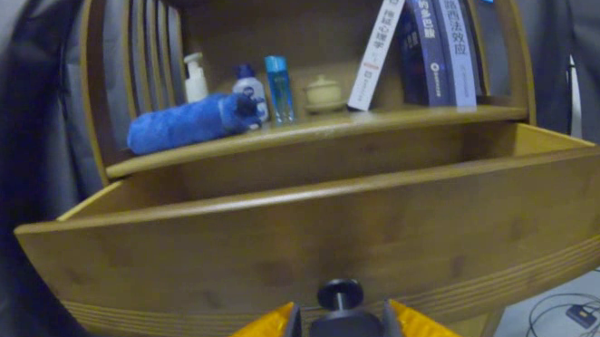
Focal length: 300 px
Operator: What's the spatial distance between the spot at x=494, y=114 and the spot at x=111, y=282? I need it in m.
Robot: approximately 0.423 meters
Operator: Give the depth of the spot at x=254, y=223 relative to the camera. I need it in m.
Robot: approximately 0.145 meters
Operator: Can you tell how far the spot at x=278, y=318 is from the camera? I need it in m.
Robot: approximately 0.119 meters
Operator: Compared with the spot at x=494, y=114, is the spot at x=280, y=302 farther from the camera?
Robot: no
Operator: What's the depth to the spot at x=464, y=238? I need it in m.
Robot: approximately 0.144 meters
